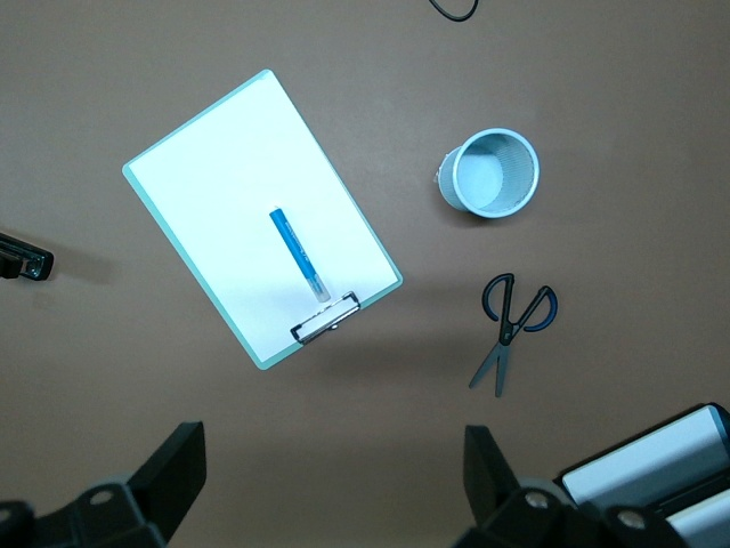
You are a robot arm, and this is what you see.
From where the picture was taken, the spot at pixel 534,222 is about 56 cm away.
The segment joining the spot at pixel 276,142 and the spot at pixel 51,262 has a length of 32 cm.
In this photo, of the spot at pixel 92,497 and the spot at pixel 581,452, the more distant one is the spot at pixel 581,452.
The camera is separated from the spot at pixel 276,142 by 54 cm.
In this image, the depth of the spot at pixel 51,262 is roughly 56 cm.
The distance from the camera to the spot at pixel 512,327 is 57 cm.
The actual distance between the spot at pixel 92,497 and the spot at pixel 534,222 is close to 54 cm.
